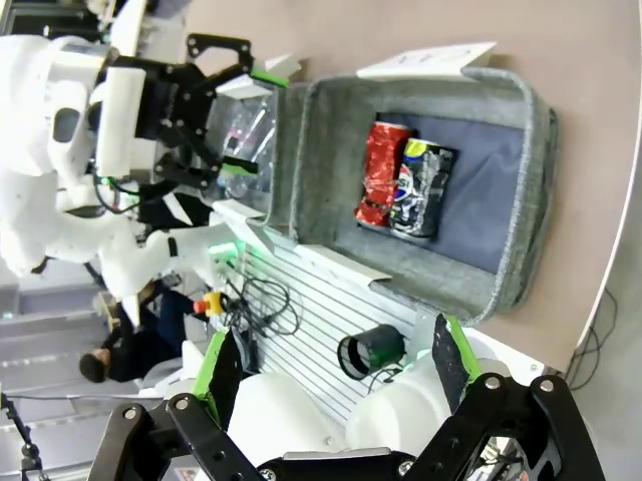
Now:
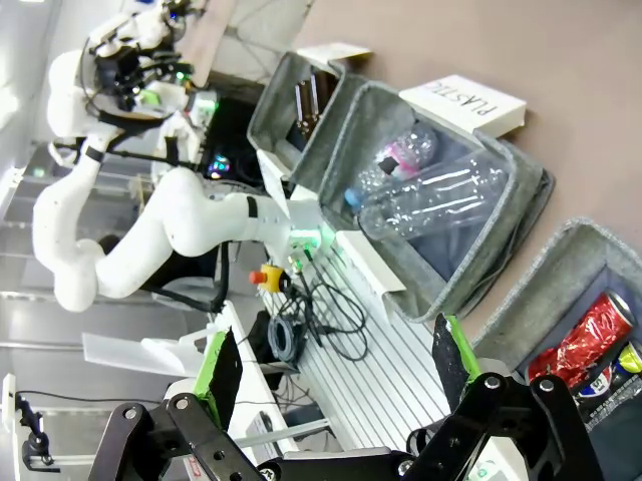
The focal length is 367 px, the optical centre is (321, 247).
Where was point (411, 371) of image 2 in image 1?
[334, 313]
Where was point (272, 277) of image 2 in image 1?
[213, 301]
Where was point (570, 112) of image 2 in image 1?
[328, 44]
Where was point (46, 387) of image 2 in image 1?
out of view
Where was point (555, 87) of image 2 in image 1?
[316, 35]
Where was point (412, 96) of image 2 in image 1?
[225, 87]
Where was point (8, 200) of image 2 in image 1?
out of view
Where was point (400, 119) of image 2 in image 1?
[239, 114]
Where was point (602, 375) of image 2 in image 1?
[401, 177]
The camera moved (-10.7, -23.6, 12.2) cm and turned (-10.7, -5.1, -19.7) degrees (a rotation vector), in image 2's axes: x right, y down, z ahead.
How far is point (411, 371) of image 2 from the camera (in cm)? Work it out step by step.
Same point in image 1: (334, 313)
Lens distortion: too large to triangulate
Depth by eye ≈ 68.9 cm
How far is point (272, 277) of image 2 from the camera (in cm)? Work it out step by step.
Same point in image 1: (213, 301)
Lens distortion: small
Without the rotation = (213, 301) rotated by (10.7, 5.1, 19.7) degrees = (247, 200)
Disparity in y = 200 - 277 = -77 px
Pixels from centre = 200 - 247 = -47 px
Depth = (focal length · move down - pixels from centre · move ahead) / disparity = (367 · (-23.6) - (-47) · 12.2) / (-77) = (-8661.2 - (-573.4)) / (-77) = -8087.8 / (-77) = 105.0 cm
